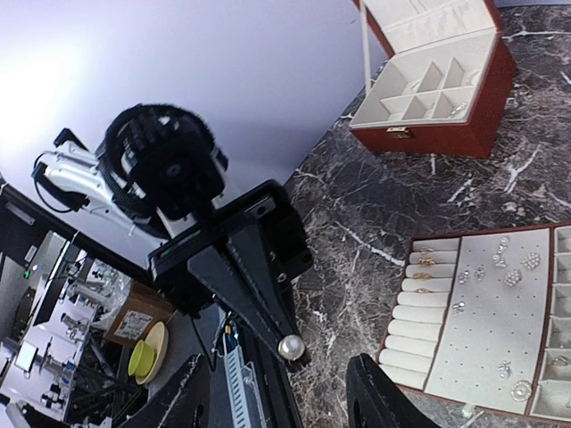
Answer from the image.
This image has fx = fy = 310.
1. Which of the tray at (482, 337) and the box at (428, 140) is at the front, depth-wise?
The tray.
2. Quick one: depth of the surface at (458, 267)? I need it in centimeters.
Approx. 24.3 centimeters.
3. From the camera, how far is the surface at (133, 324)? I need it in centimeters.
Approx. 80.8 centimeters.
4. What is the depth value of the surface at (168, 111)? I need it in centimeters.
Approx. 12.1 centimeters.
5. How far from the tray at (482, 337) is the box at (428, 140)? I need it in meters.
Approx. 0.253 meters.
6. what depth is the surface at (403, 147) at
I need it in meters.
Approx. 0.414 meters.
